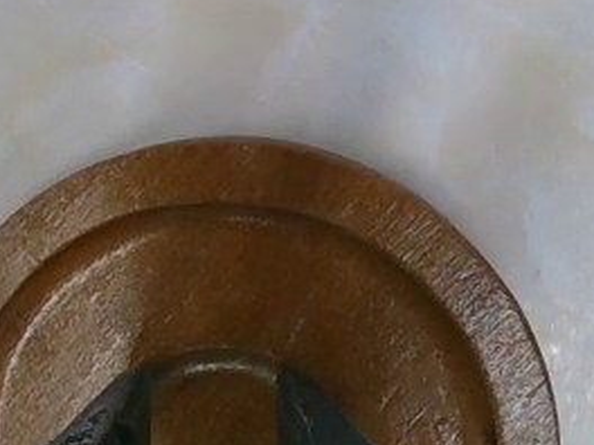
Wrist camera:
The camera sees the point at (385, 410) at a depth of fourteen centimetres.
The picture puts the point at (307, 32) at a depth of fifteen centimetres.
The range from the camera to the point at (322, 156) is fourteen centimetres.
